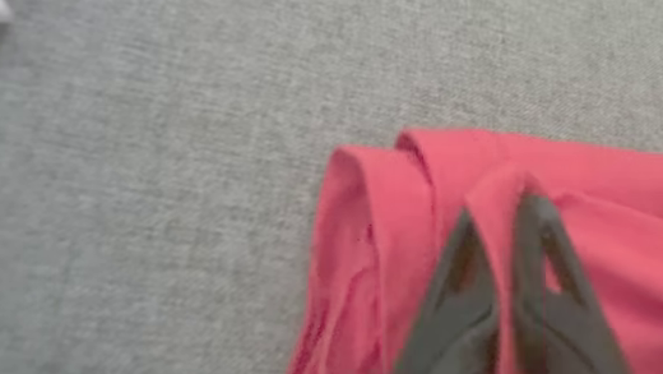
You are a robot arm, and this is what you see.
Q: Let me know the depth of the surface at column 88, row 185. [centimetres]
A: 12.1 cm
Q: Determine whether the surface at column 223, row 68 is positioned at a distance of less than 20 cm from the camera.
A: yes
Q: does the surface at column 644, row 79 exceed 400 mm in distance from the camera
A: no
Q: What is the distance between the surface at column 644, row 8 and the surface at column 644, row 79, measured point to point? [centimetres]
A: 3.2 cm
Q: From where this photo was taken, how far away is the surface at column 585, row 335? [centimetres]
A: 6.9 cm
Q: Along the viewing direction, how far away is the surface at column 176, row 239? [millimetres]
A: 120 mm
